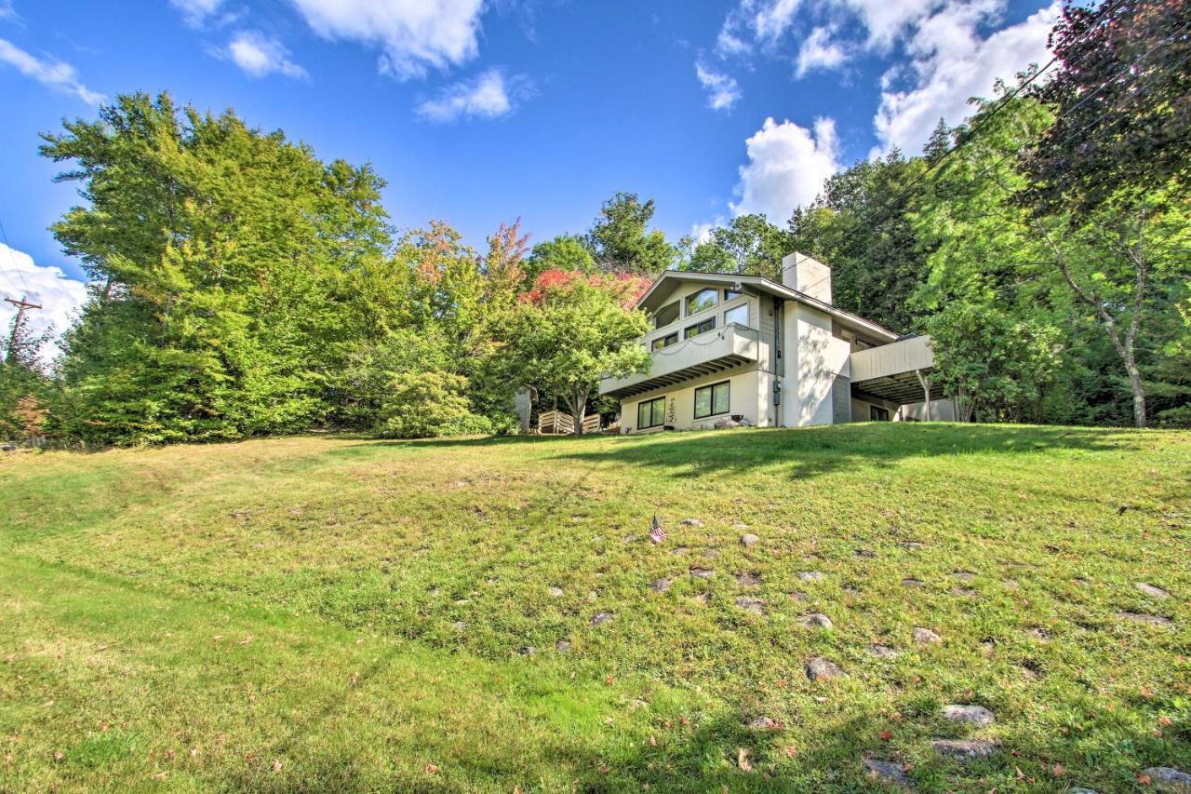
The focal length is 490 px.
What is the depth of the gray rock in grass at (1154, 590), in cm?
469.1
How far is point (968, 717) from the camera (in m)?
3.42
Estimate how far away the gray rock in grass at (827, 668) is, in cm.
410.5
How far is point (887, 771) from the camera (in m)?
2.97
